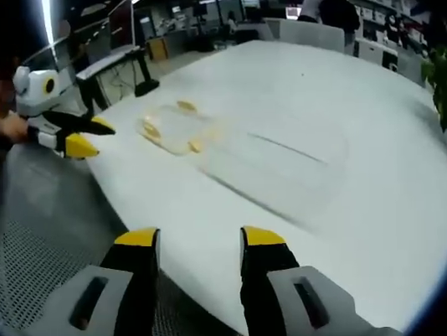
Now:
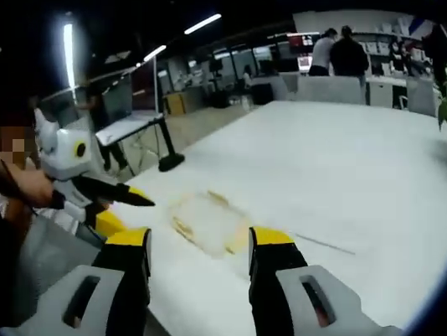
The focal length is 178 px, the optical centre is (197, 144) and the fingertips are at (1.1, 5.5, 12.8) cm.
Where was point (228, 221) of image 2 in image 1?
[195, 126]
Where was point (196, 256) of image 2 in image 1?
[161, 156]
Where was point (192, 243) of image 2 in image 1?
[158, 145]
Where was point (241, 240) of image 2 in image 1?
[207, 138]
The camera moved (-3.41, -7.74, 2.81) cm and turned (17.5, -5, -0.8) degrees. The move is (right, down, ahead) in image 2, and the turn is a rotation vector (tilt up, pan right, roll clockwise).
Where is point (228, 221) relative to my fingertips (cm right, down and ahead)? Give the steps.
Match in image 1: (195, 126)
Lens distortion: too large to triangulate
Estimated depth ≈ 31.4 cm
Right of the camera ≈ 5.9 cm
Down from the camera ≈ 14.9 cm
Offset = (right, down, depth) - fingertips = (5.9, 14.9, 31.4) - (1.1, 5.5, 12.8) = (4.8, 9.4, 18.6) cm
Between the fingers? no
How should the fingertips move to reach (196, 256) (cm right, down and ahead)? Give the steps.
Match in image 1: (161, 156)
Lens distortion: too large to triangulate
Estimated depth ≈ 25.4 cm
Right of the camera ≈ -0.2 cm
Down from the camera ≈ 18.9 cm
Offset = (right, down, depth) - fingertips = (-0.2, 18.9, 25.4) - (1.1, 5.5, 12.8) = (-1.3, 13.4, 12.6) cm
Between the fingers? no
